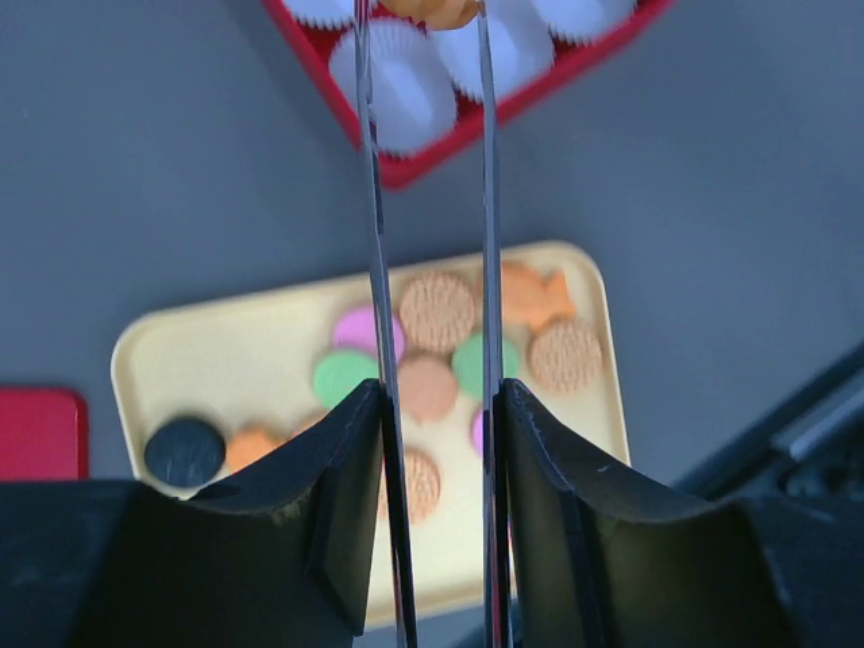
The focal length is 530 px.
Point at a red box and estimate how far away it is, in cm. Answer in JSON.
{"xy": [454, 142], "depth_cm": 29.0}
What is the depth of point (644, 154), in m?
0.346
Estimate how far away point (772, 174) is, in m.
0.355
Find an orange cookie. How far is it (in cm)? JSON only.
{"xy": [564, 354], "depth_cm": 33.8}
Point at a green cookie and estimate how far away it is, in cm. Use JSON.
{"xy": [343, 367], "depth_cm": 32.3}
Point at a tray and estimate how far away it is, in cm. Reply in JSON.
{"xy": [232, 361], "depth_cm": 32.9}
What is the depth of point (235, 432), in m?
0.332
